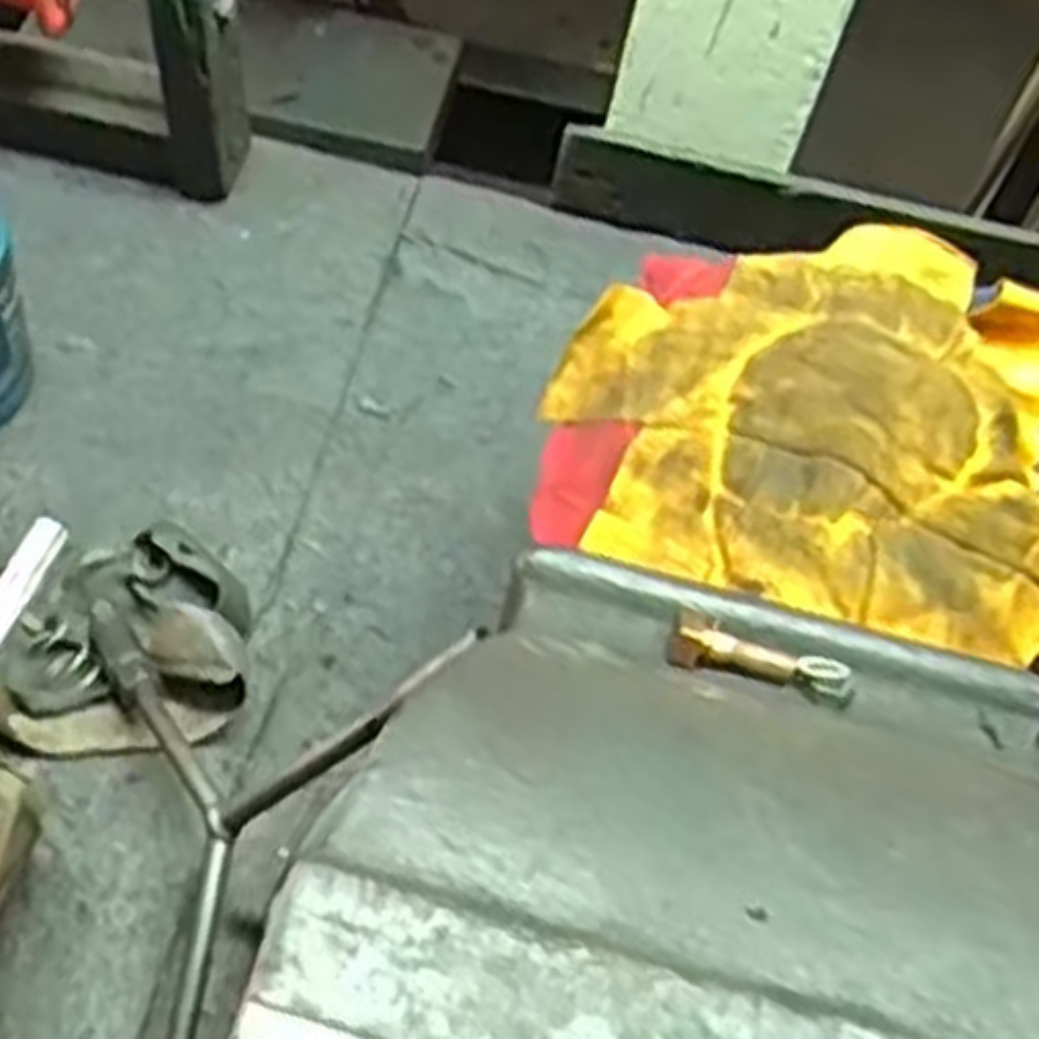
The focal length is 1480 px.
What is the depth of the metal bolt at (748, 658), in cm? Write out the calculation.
Edges: (669, 635), (853, 696)
Physical size: about 5.2 cm
Size in pixels = sqrt((853 - 669)^2 + (696 - 635)^2) = 194 px
Distance = focal length * physical size / size in pixels = 1480 * 5.2 / 194 = 39.7 cm
